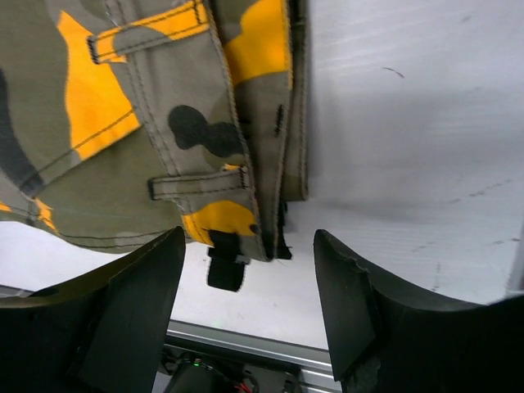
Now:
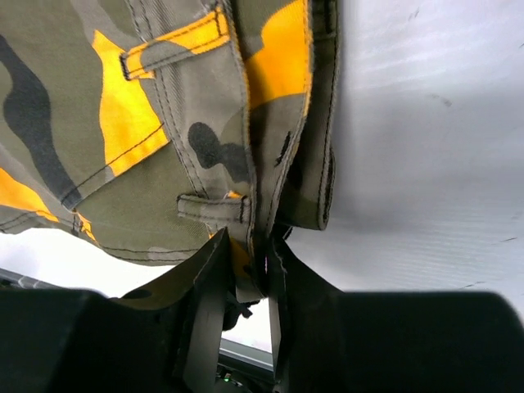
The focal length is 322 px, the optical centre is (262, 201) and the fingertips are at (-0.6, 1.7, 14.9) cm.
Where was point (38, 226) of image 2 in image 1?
out of view
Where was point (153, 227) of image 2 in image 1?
[122, 212]
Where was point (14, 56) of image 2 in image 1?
out of view
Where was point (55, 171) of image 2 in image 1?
[13, 155]
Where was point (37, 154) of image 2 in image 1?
out of view
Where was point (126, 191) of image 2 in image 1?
[92, 177]
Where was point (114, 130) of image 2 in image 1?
[81, 114]
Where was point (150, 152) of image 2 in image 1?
[120, 136]
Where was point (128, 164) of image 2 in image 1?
[96, 148]
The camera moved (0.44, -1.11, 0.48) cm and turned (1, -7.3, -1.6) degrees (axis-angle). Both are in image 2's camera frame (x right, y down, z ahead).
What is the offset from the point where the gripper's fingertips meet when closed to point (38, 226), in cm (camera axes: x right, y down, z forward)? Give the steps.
Same point in image 1: out of view, so can't triangulate
Depth ≈ 29.6 cm
Right of the camera ≈ -20.9 cm
Down from the camera ≈ 2.3 cm
From the fingertips = (right, down, depth) - fingertips = (-20.9, 2.3, 29.6) - (-0.6, 1.7, 14.9) = (-20.3, 0.6, 14.7) cm
Between the fingers? no
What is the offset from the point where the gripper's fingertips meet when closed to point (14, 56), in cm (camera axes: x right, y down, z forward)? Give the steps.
Same point in image 1: out of view, so can't triangulate
Depth ≈ 16.7 cm
Right of the camera ≈ -13.0 cm
Down from the camera ≈ -7.6 cm
From the fingertips = (right, down, depth) - fingertips = (-13.0, -7.6, 16.7) - (-0.6, 1.7, 14.9) = (-12.4, -9.3, 1.8) cm
Between the fingers? no
